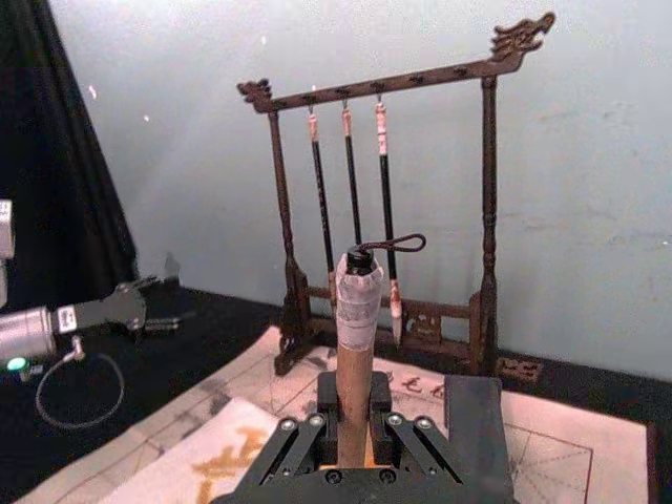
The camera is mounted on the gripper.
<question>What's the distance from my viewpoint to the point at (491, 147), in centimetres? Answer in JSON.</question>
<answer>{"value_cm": 37}</answer>
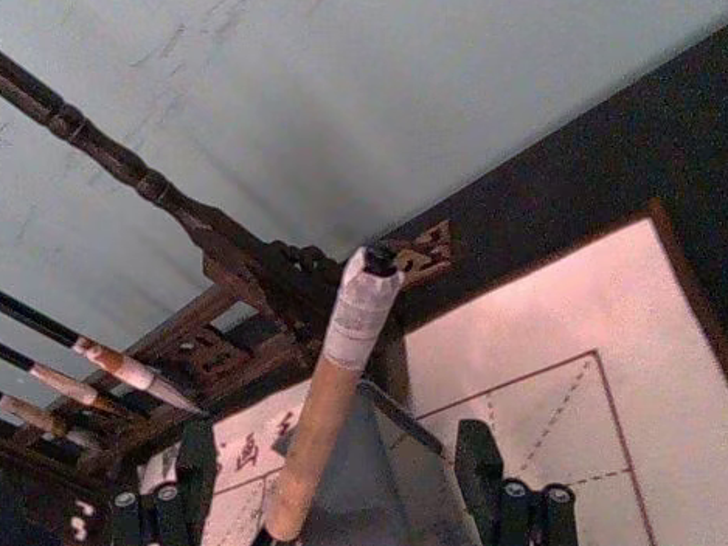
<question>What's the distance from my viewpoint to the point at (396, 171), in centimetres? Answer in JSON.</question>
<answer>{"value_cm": 38}</answer>
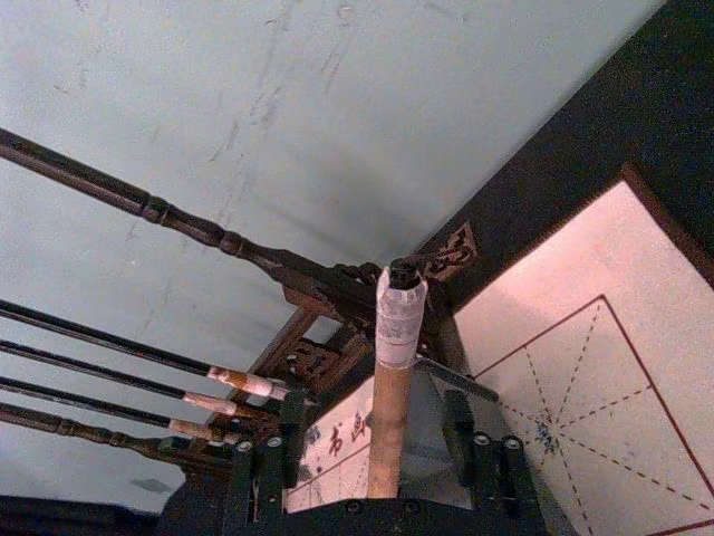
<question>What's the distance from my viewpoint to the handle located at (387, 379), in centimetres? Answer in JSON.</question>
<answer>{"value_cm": 15}</answer>
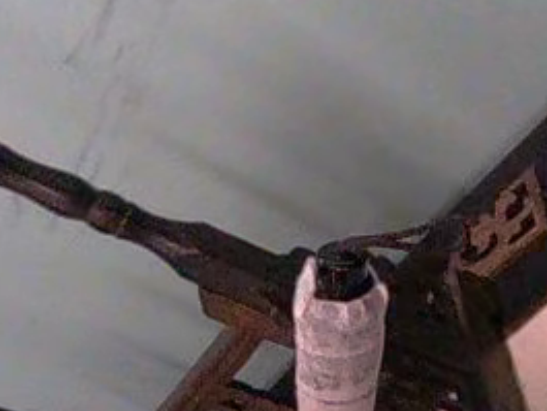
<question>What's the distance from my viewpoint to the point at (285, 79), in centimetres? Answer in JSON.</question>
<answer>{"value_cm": 35}</answer>
